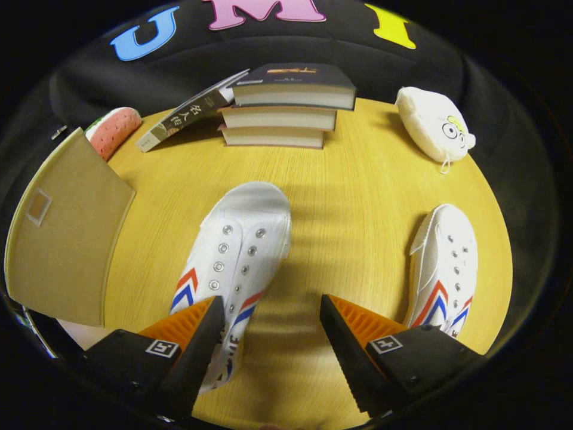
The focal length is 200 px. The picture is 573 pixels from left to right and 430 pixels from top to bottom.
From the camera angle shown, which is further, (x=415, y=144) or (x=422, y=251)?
(x=415, y=144)

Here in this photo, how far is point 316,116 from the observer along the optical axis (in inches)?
9.69

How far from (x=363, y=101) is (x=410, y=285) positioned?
1.808 ft

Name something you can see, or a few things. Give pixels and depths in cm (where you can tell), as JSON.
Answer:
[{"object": "white canvas shoe", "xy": [238, 251]}, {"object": "white plush toy", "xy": [435, 123]}, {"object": "wooden table", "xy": [351, 197], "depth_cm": 24.3}, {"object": "strawberry-patterned plush", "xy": [115, 128]}]

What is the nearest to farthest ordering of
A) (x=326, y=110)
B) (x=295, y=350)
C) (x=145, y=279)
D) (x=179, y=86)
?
(x=295, y=350)
(x=145, y=279)
(x=326, y=110)
(x=179, y=86)

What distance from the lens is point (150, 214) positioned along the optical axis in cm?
25.5

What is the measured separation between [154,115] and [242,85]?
1.982 feet

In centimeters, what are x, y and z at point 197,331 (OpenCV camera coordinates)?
(-4.9, 7.5, 8.3)

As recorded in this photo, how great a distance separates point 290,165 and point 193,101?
200 mm

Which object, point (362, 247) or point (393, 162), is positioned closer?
point (362, 247)

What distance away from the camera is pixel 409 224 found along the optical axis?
21.5cm

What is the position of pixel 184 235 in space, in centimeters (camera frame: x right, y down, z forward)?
(-13.2, 3.0, 22.9)

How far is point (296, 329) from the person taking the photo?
15.9 cm

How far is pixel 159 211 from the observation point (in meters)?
0.256

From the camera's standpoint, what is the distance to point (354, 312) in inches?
4.24

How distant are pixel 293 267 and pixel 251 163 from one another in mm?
193

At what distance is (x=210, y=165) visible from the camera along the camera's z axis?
0.988 ft

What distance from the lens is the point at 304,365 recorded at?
13.4cm
